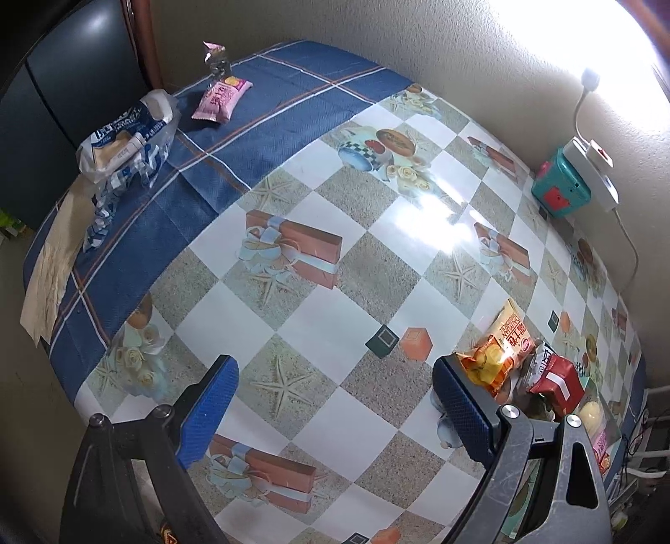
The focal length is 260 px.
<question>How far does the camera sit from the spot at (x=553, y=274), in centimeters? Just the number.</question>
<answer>25.9</answer>
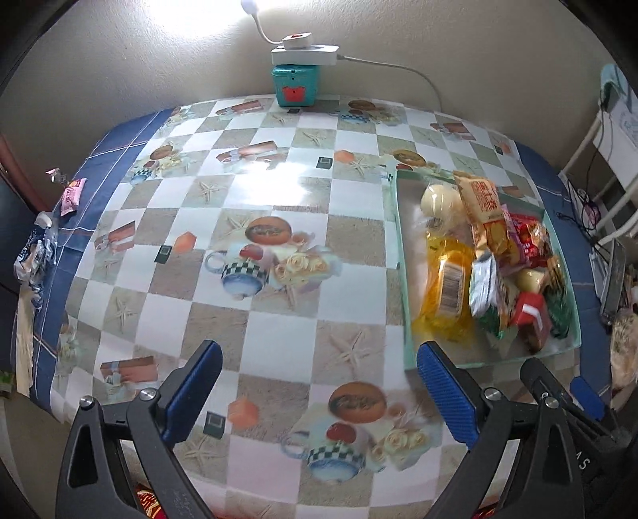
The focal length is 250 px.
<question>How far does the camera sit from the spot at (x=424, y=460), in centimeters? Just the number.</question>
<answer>16.6</answer>
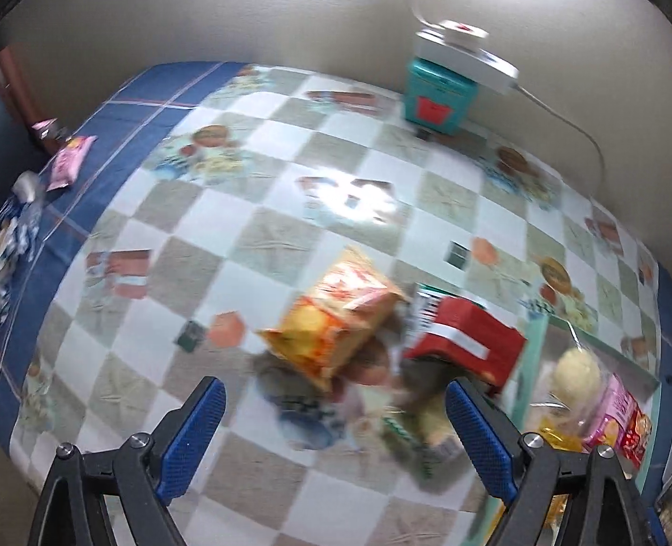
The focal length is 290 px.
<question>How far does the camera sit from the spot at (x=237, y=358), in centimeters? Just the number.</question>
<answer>20.5</answer>
